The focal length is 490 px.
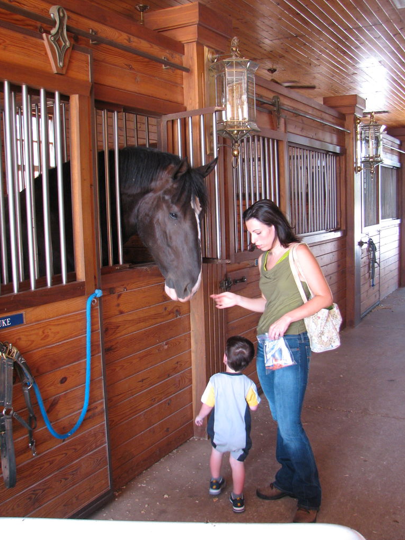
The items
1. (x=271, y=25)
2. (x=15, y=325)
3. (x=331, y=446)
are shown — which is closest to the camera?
(x=15, y=325)

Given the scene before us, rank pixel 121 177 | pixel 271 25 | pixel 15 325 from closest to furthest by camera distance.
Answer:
1. pixel 15 325
2. pixel 121 177
3. pixel 271 25

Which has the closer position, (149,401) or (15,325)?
(15,325)

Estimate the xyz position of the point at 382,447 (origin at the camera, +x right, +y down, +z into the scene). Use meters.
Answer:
(0.98, 0.97, 2.65)

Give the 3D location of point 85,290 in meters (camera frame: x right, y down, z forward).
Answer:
(-0.46, 0.08, 1.92)

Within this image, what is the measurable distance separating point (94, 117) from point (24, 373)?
41.2 inches

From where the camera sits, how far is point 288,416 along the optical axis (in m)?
1.94

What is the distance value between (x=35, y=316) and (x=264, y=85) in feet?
8.34

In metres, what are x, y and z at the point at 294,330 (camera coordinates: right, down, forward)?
(0.37, 0.24, 1.95)

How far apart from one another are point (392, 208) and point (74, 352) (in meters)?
7.47

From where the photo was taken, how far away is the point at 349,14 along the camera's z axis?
11.5 ft

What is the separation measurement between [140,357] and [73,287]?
67 cm

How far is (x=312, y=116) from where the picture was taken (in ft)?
14.0

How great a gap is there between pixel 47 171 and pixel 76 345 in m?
0.67

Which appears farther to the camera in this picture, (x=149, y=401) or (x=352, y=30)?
(x=352, y=30)

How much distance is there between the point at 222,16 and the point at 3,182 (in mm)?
2375

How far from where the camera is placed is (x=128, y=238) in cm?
237

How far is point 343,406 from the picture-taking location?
3.24 m

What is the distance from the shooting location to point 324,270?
4.85 meters

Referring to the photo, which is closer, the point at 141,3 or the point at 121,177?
the point at 121,177

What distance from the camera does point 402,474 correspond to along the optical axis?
236 centimetres

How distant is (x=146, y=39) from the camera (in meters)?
2.37

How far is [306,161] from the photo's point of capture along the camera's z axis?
4619 mm
